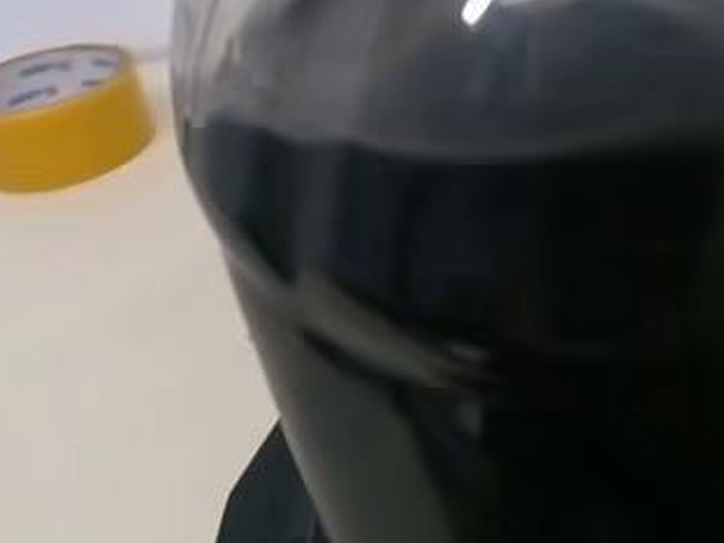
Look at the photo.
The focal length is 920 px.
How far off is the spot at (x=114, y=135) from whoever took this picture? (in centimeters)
43.6 centimeters.
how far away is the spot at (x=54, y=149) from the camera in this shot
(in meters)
0.421 meters.
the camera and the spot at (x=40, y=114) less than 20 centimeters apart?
No.
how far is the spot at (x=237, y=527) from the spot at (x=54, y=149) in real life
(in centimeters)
37.9 centimeters.
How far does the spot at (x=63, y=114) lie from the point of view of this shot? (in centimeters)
41.8 centimeters.
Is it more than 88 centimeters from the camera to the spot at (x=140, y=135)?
No.
